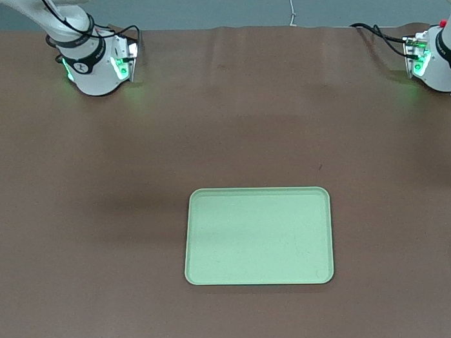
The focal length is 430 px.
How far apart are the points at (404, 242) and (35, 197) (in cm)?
101.8
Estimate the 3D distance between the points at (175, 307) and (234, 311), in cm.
14.9
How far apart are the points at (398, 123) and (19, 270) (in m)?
1.124
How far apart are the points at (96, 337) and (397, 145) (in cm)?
96.1
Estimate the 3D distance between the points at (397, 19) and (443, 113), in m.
1.477
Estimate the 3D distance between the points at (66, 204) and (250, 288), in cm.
56.6
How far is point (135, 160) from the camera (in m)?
1.226
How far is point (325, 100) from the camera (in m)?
1.283
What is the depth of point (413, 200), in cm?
116.1
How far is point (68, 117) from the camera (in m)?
1.282
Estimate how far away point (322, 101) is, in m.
1.281
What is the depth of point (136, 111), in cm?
128.6
